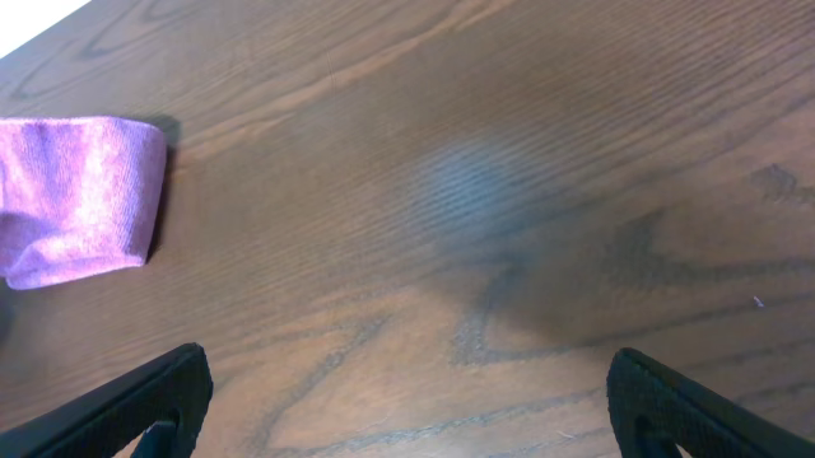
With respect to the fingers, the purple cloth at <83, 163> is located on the left.
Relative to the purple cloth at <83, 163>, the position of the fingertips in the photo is lower.
